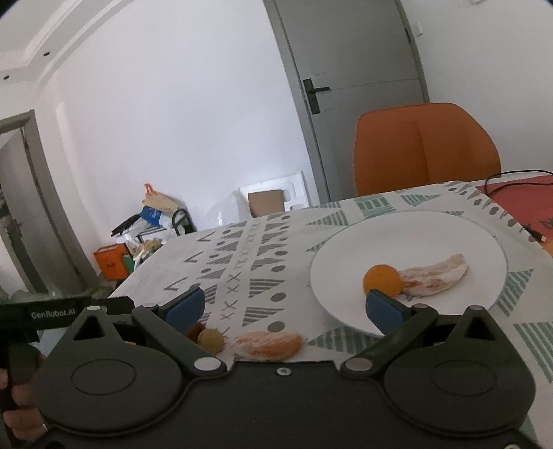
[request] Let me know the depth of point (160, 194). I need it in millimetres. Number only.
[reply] 1874
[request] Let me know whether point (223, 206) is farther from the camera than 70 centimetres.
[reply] Yes
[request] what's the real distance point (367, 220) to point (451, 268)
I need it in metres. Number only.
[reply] 0.133
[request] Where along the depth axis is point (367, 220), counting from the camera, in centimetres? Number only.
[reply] 32.7
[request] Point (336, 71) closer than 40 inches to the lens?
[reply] No
